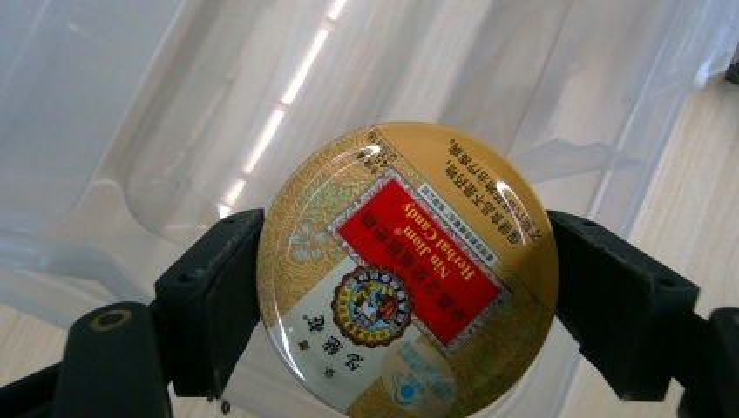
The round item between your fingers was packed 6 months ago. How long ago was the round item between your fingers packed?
6 months ago
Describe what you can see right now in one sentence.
A round gold tin of Nin Jiom Herbal Candy is between two black gripper fingers, with a clear plastic container behind it on a light wood-look surface.
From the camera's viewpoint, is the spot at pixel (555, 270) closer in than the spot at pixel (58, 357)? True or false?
True.
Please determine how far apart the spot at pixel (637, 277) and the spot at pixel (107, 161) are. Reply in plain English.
Best guess: 22.7 cm.
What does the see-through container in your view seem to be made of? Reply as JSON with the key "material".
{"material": "plastic"}
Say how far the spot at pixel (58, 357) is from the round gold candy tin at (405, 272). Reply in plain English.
About 20.2 cm apart.
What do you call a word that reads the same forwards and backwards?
A word that reads the same forwards and backwards is called a palindrome.
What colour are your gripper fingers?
My gripper fingers are black.
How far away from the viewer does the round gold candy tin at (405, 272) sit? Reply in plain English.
8.2 cm, roughly.
